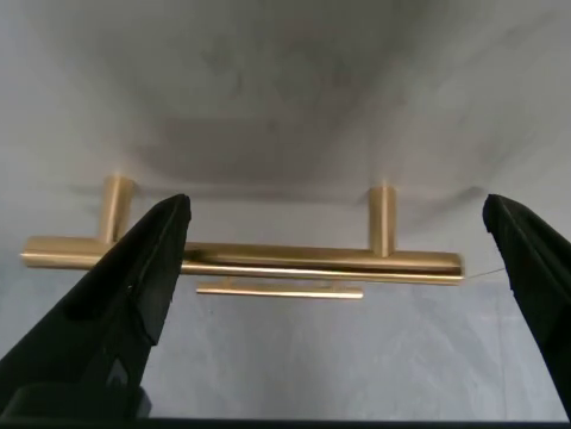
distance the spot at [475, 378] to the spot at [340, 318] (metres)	0.21
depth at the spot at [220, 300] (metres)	0.56
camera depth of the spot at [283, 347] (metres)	0.54
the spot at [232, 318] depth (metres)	0.55
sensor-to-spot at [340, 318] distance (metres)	0.54
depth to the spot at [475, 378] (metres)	0.53
